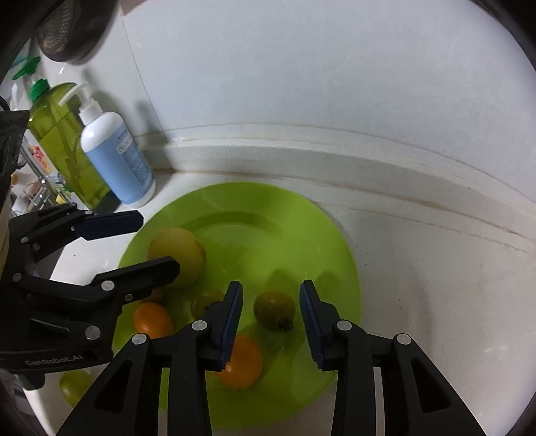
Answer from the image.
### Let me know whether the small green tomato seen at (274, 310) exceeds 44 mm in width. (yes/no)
No

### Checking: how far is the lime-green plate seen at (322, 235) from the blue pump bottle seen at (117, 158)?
230 mm

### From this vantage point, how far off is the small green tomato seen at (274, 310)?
127 mm

